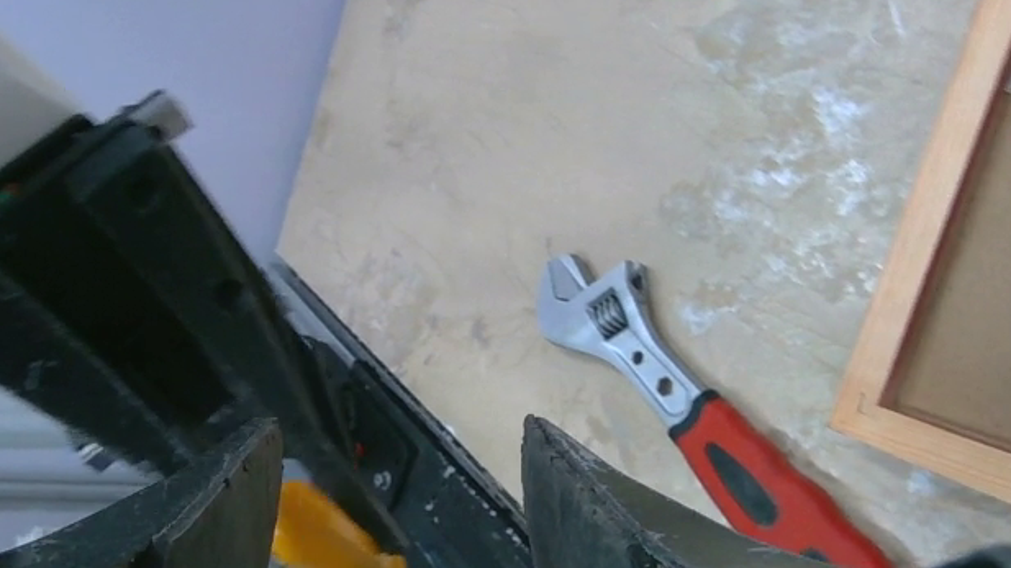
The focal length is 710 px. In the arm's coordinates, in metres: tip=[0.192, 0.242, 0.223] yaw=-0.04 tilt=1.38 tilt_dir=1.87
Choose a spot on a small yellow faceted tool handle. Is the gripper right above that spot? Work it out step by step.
Small yellow faceted tool handle: at (323, 545)
Spot straight below the gripper: (897, 491)
Error right in the picture ≈ -0.035 m
Error up in the picture ≈ -0.020 m
Picture right, in the arm's axes = (cos(yaw), sin(yaw)) = (cos(-0.04), sin(-0.04)) = (0.999, -0.040)
Picture up, in the arm's axes = (-sin(yaw), cos(yaw)) = (0.040, 0.999)
Move = error right × picture right + error up × picture up = -0.035 × (0.999, -0.040) + (-0.020) × (0.040, 0.999) = (-0.036, -0.019) m
Goal = tip + move = (0.192, 0.242) + (-0.036, -0.019) = (0.156, 0.223) m
Length of the move = √((-0.036)² + (-0.019)²) = 0.041 m
Lined up (within 0.02 m)? 0.041 ≥ 0.02, so no
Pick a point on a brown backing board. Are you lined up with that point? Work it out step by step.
Brown backing board: at (979, 405)
Spot straight below the gripper: (897, 491)
Error right in the picture ≈ 0.034 m
Error up in the picture ≈ 0.022 m
Picture right, in the arm's axes = (cos(yaw), sin(yaw)) = (cos(-0.04), sin(-0.04)) = (0.999, -0.040)
Picture up, in the arm's axes = (-sin(yaw), cos(yaw)) = (0.040, 0.999)
Move = error right × picture right + error up × picture up = 0.034 × (0.999, -0.040) + 0.022 × (0.040, 0.999) = (0.035, 0.021) m
Goal = tip + move = (0.192, 0.242) + (0.035, 0.021) = (0.227, 0.263) m
Length of the move = √(0.035² + 0.021²) = 0.041 m
Lined up (within 0.02 m)? 0.041 ≥ 0.02, so no
